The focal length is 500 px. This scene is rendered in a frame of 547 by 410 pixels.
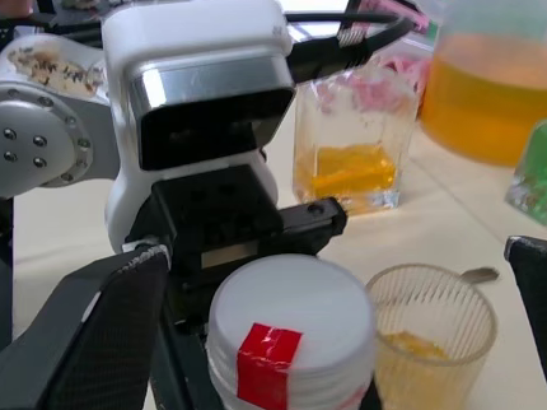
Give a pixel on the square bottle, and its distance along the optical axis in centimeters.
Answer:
[349, 153], 42.5 centimeters

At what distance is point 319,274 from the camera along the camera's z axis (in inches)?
4.77

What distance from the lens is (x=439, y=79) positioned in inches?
21.84

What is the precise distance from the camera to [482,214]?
1.531 feet

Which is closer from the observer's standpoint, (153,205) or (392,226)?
(153,205)

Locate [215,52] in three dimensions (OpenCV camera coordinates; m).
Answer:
(-0.014, -0.037, 0.122)

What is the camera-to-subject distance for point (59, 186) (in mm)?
254

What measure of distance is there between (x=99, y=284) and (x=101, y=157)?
18.0 centimetres

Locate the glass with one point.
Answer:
[430, 358]

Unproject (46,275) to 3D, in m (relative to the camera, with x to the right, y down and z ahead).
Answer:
(-0.170, 0.053, 0.378)

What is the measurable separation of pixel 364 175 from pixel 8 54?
0.964 ft

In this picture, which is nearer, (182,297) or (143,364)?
(143,364)

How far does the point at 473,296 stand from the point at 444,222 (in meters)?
0.207

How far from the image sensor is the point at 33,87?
215 mm

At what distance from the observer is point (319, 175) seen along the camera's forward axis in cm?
43.4

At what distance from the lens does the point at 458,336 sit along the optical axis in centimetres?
26.2

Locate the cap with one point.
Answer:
(291, 324)

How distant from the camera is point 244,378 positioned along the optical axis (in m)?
0.099

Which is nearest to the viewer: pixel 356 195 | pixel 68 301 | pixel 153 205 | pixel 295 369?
pixel 68 301

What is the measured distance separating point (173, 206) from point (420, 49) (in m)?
0.597
